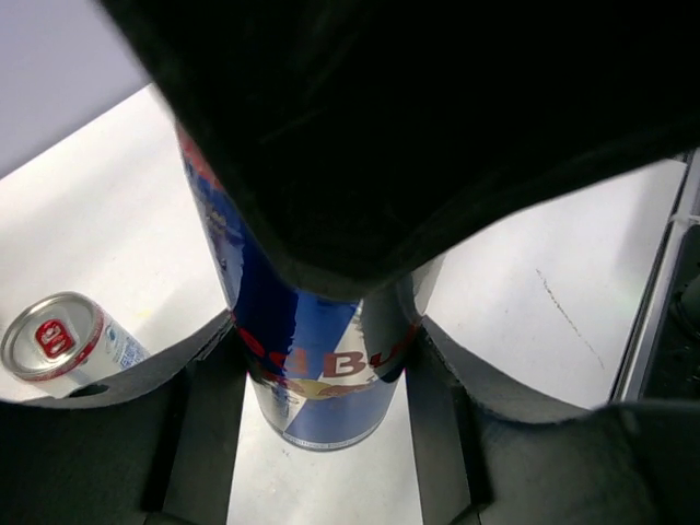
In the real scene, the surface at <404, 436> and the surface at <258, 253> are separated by 0.275 m, point to point.
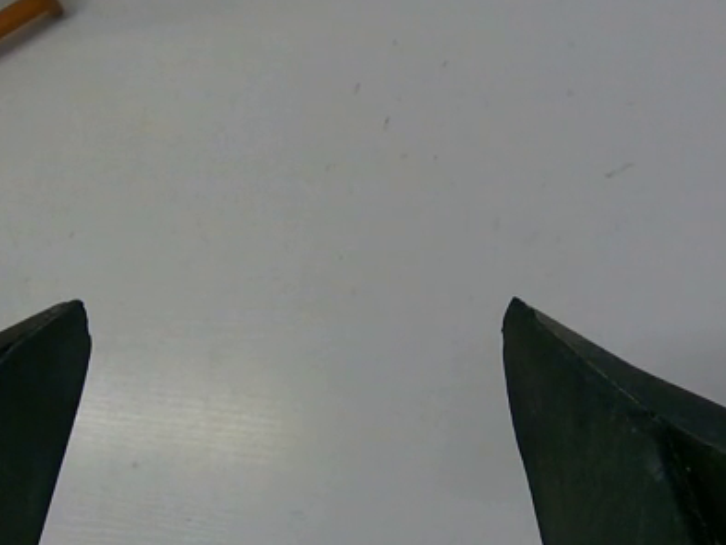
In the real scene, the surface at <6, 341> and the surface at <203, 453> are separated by 0.314 m, point to point.
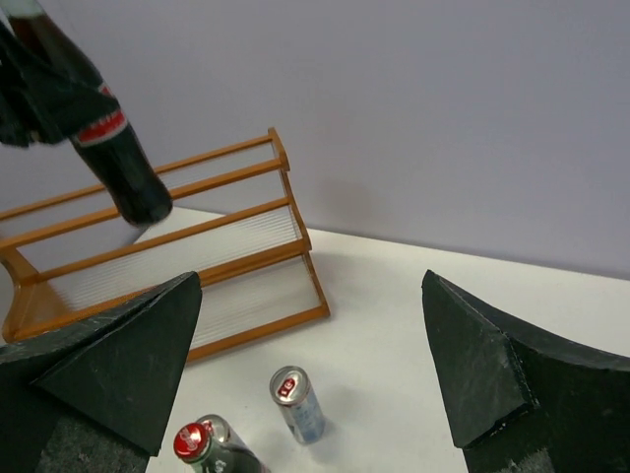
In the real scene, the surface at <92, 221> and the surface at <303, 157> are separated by 0.399 m, point to point.
